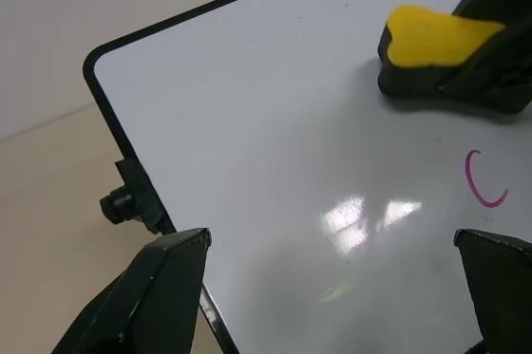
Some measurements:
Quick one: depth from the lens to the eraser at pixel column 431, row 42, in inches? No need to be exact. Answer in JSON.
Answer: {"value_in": 6}
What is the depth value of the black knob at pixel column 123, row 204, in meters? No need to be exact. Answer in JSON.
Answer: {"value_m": 0.15}
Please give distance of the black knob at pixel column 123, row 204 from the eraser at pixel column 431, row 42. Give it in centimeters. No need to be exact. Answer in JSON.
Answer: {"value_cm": 14}
